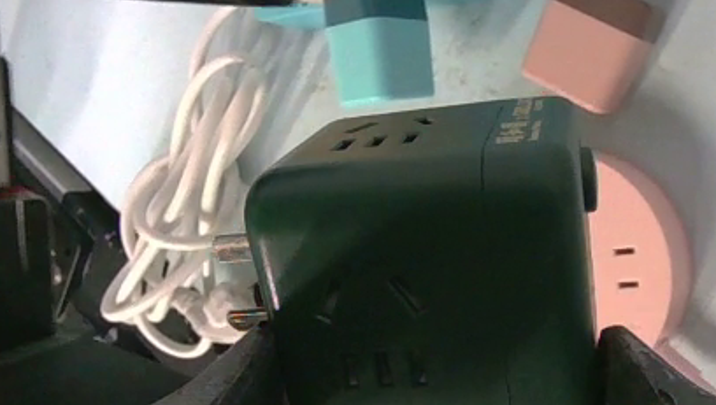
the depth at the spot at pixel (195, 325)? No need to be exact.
42 cm.

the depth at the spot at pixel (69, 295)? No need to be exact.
53 cm.

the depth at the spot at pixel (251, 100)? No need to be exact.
40 cm.

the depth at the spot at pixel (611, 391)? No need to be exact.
12 cm.

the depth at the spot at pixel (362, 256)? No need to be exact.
13 cm.

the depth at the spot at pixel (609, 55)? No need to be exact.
28 cm.

